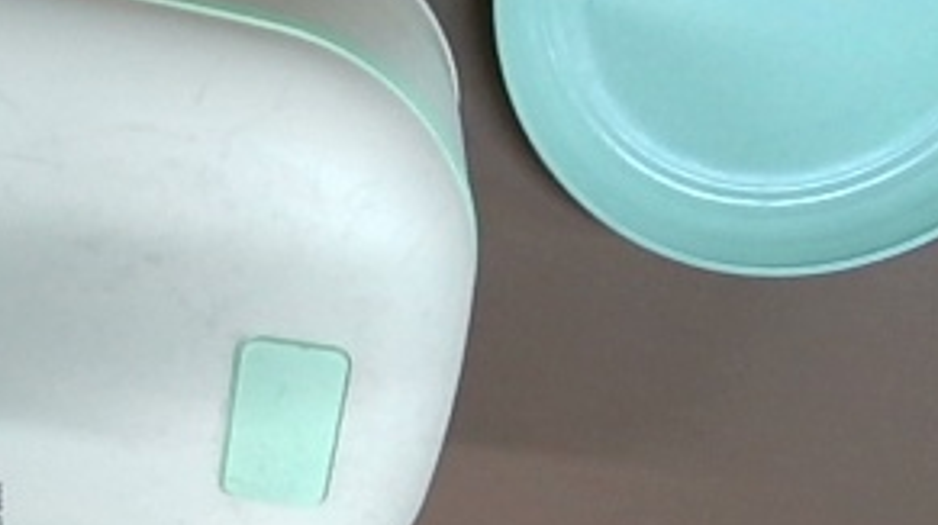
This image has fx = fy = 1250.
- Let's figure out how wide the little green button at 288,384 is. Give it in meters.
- 0.025 meters
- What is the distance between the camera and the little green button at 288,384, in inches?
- 10.9 inches
